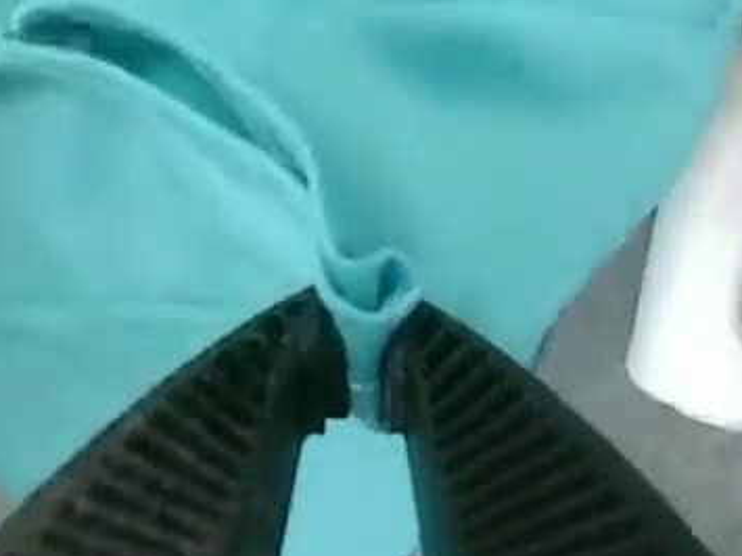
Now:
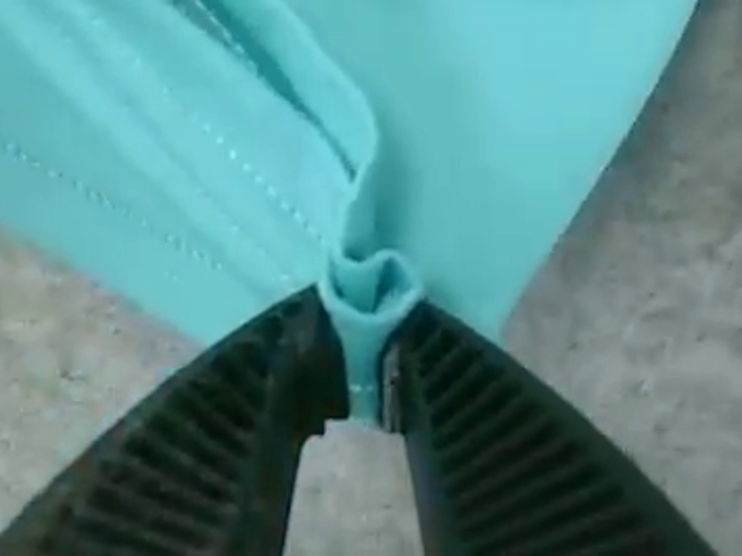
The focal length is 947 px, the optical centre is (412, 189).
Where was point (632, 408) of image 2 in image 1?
out of view
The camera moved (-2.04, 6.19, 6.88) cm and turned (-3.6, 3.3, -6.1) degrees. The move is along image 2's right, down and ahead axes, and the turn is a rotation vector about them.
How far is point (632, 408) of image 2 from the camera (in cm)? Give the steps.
Match in image 1: out of view, so can't triangulate
Estimated depth ≈ 19.2 cm
